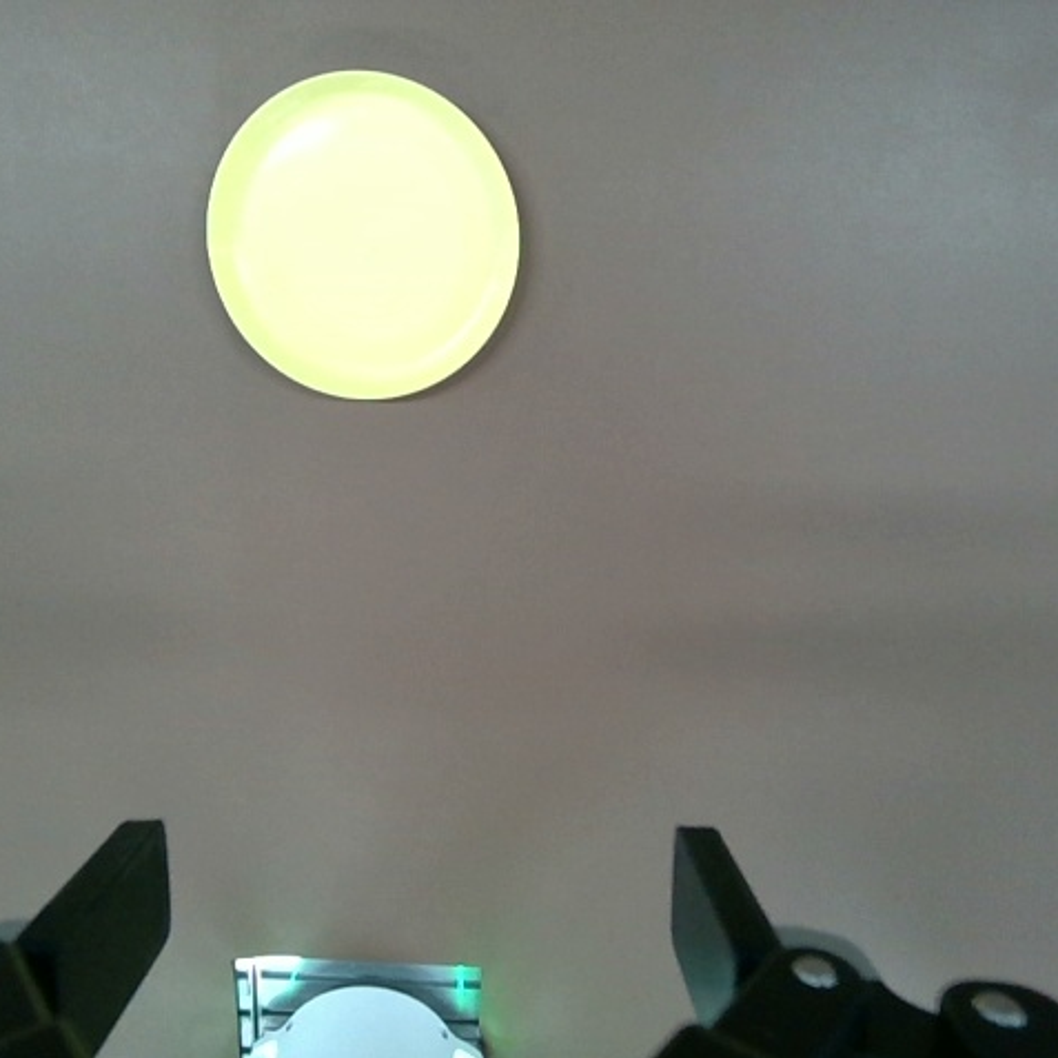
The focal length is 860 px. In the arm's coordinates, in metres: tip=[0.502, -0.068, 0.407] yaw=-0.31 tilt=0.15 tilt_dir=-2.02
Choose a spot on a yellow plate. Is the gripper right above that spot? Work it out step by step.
Yellow plate: pixel (360, 216)
Spot straight below the gripper: (476, 462)
Error right in the image ≈ -0.067 m
Error up in the image ≈ 0.153 m
Image right, in the arm's axes = (cos(yaw), sin(yaw)) = (cos(-0.31), sin(-0.31)) = (0.952, -0.305)
Image up, in the arm's axes = (-sin(yaw), cos(yaw)) = (0.305, 0.952)
Move = error right · image right + error up · image up = -0.067 · (0.952, -0.305) + 0.153 · (0.305, 0.952) = (-0.017, 0.166) m
Goal = tip + move = (0.502, -0.068) + (-0.017, 0.166) = (0.485, 0.098) m
Length of the move = √((-0.017)² + 0.166²) = 0.167 m
Lined up (within 0.02 m)? 0.167 ≥ 0.02, so no
